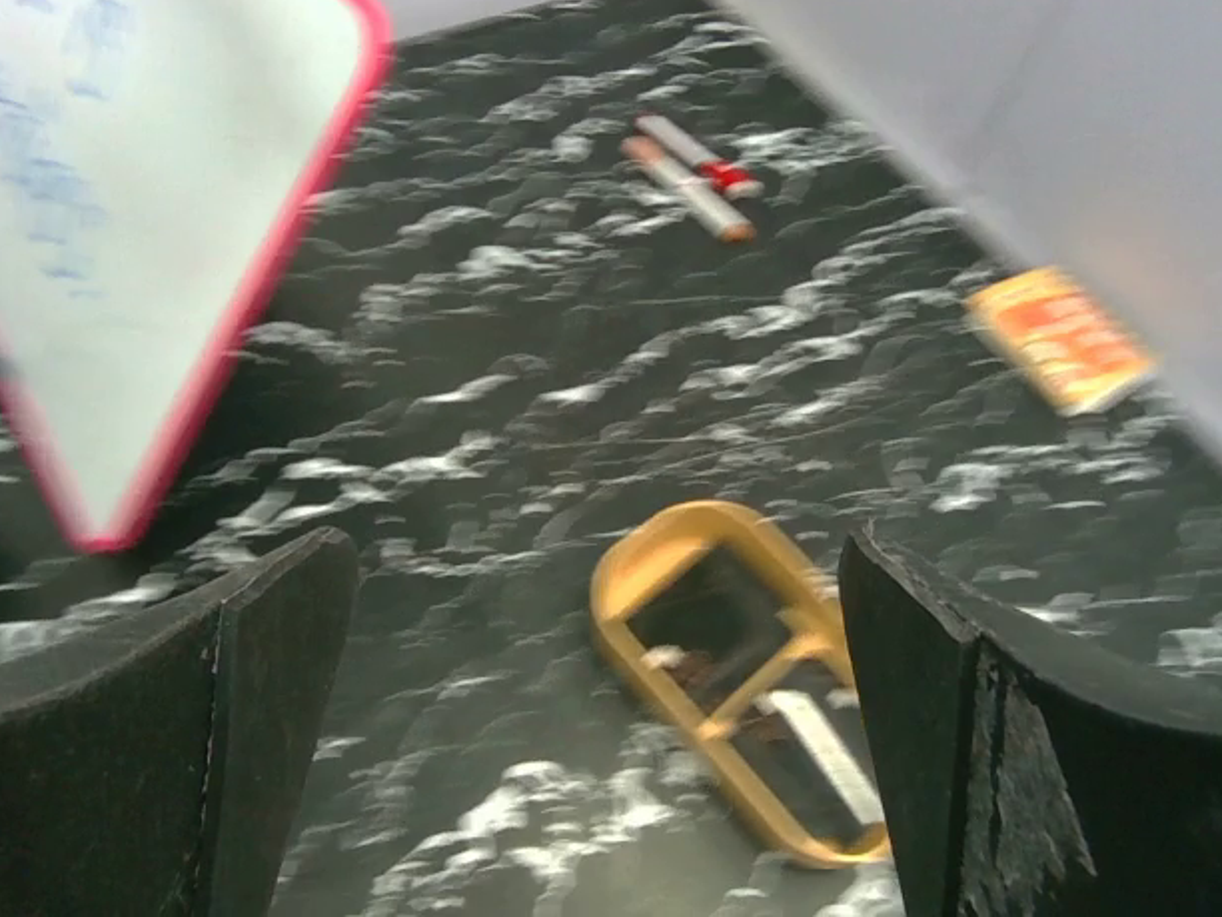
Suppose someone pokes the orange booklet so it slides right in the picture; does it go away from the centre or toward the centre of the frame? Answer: Away from the centre.
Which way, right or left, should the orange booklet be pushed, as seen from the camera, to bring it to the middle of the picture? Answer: Left.
